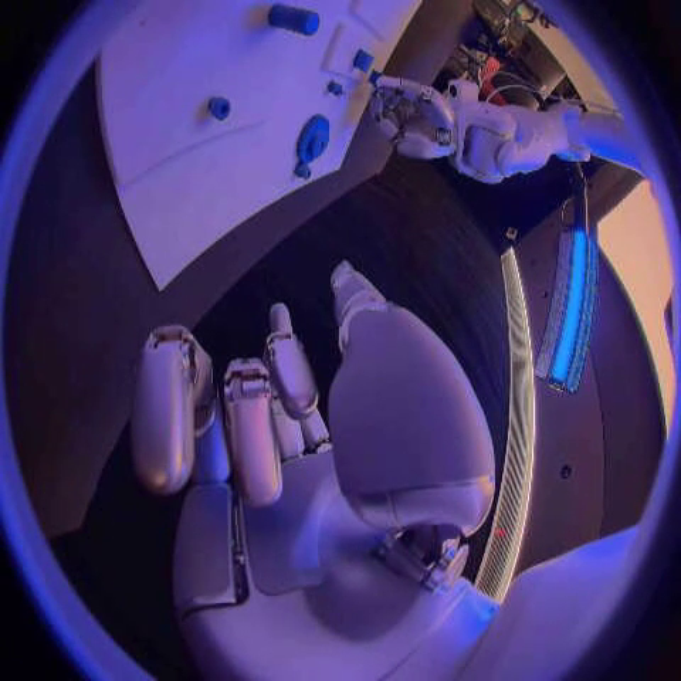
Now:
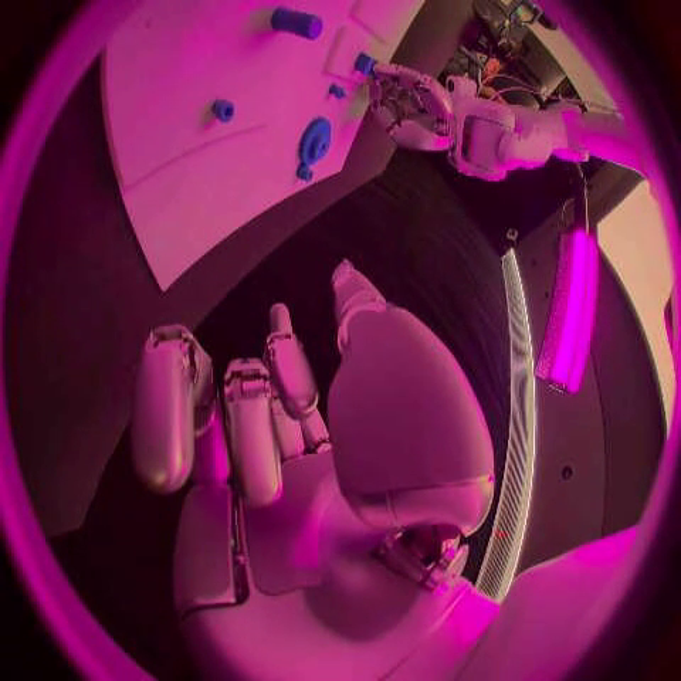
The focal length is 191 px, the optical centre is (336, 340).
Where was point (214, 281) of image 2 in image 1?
[212, 280]
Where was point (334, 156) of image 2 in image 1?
[332, 154]
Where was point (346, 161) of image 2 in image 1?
[345, 159]
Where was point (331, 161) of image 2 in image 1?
[329, 158]
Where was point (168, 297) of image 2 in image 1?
[164, 296]
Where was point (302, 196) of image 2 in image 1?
[300, 194]
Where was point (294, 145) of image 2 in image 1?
[292, 143]
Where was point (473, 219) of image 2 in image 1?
[472, 218]
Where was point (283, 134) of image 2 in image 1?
[280, 131]
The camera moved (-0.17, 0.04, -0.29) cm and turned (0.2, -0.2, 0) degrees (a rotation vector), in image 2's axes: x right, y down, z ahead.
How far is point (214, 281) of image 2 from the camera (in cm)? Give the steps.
Same point in image 1: (212, 280)
Lens distortion: too large to triangulate
Depth by eye ≈ 25.5 cm
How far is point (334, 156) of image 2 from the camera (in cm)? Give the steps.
Same point in image 1: (332, 154)
Lens distortion: small
With the camera's turn undone = (332, 154) rotated by (-0.2, 0.2, 0) degrees = (333, 155)
Disparity in x = 333 - 334 = -1 px, too small to triangulate
Depth by eye ≈ 30.8 cm
